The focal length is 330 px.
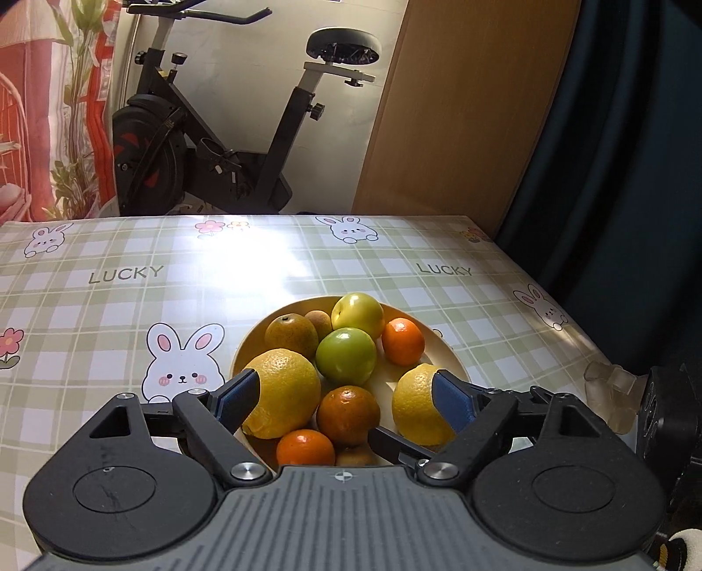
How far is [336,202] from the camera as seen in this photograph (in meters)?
1.35

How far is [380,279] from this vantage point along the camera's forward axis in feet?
1.24

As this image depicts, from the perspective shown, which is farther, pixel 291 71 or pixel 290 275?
pixel 291 71

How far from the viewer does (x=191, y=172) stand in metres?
0.97

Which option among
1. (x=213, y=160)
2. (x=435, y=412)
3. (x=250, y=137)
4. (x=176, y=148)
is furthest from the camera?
(x=250, y=137)

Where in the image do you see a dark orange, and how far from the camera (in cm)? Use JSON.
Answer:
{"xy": [348, 415], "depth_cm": 19.1}

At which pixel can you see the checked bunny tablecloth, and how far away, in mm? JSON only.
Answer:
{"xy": [110, 308], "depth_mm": 256}

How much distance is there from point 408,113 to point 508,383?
468 mm

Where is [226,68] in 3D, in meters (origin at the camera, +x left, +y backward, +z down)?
(0.444, -0.962, -0.858)

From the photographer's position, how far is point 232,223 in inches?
16.16

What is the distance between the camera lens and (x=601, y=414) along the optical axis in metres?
0.26

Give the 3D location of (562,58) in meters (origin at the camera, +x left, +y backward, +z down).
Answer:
(-0.390, -0.370, -0.426)

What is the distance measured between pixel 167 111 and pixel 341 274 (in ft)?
2.98

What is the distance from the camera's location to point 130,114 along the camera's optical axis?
2.639ft

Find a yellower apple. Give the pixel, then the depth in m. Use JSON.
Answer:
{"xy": [358, 314], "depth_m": 0.262}

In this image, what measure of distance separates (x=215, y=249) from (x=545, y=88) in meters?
0.60

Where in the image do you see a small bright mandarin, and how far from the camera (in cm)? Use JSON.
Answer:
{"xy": [402, 341], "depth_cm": 26.4}

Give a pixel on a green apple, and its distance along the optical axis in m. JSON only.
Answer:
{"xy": [347, 355], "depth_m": 0.228}

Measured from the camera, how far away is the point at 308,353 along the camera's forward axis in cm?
23.9

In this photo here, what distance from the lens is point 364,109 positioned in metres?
1.13

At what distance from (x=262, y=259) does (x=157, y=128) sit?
0.86m

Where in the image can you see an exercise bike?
(211, 132)

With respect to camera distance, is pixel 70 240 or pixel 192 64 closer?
pixel 70 240
